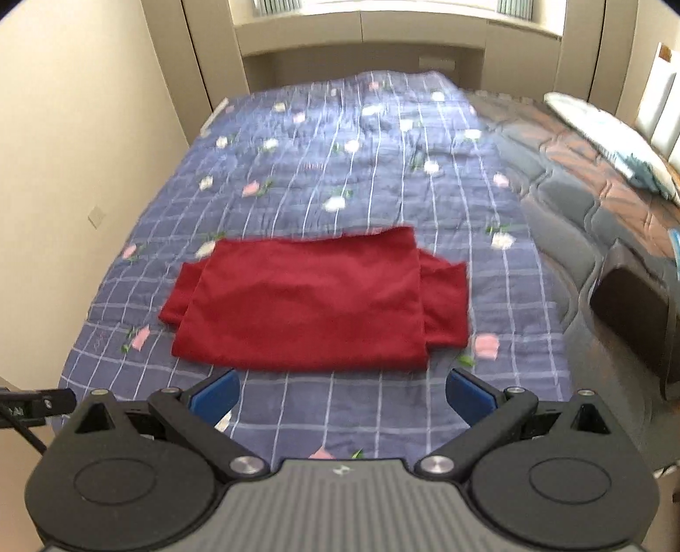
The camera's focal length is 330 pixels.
I want to know how far the spot at pixel (508, 316) is from the camera. Give it in centimetres.
Approx. 46.8 cm

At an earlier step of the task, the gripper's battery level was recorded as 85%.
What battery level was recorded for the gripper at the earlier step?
The recorded battery level was 85%.

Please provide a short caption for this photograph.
A gripper faces a piece of red fabric laid out on a patterned cloth in a bedroom.

Please tell me the depth of the spot at pixel (234, 276) as seen from the camera. Give it in centimetres.
Approx. 55.4 cm

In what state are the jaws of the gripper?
The jaws of the gripper are open.

Which is the more faraway one, the spot at pixel (284, 400) or the spot at pixel (446, 68)?
The spot at pixel (446, 68)

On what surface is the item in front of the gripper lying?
A blue checked floral cloth

How do the spot at pixel (145, 426) and the red garment seen at (313, 304) compare, which is closer to the camera?
The spot at pixel (145, 426)

